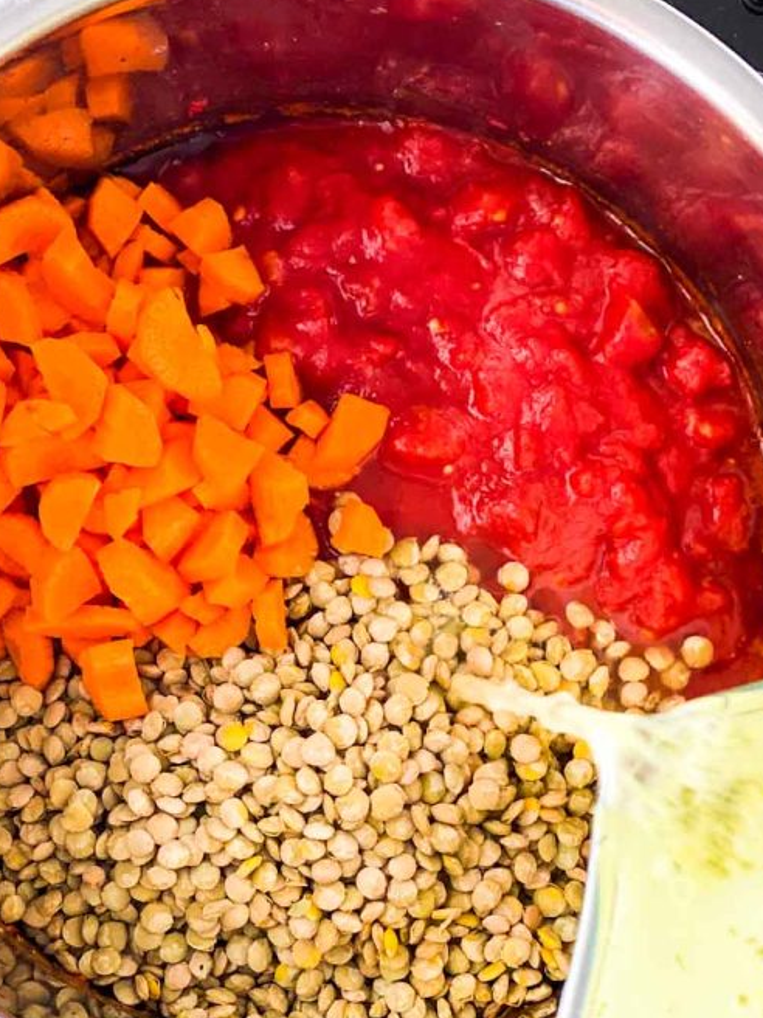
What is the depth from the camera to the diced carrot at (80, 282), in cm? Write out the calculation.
Edges: (49, 244), (103, 324)
Physical size across the line of sight ≈ 1.9 cm
Size in pixels = √((103 − 49)² + (324 − 244)²) = 97 px
Focal length ≈ 1460 px
Depth = focal length × physical size ÷ size in pixels = 1460 × 1.9 ÷ 97 = 28.6 cm
